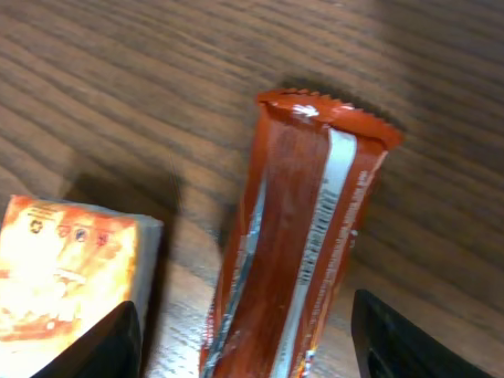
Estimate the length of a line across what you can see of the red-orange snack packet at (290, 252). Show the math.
Real size ≈ 3.9 cm
Endpoints: (228, 238), (344, 265)
Apparent size = sqrt((344 - 228)^2 + (265 - 238)^2) = 119 px
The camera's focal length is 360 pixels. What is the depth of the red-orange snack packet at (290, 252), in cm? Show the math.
Depth = focal length * real size / apparent size = 360 * 3.9 / 119 = 11.8 cm
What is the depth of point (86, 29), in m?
0.161
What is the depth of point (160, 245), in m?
0.145
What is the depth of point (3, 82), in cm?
16.6
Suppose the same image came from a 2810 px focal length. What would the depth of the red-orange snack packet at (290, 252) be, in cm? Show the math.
Depth = focal length * real size / apparent size = 2810 * 3.9 / 119 = 92.1 cm
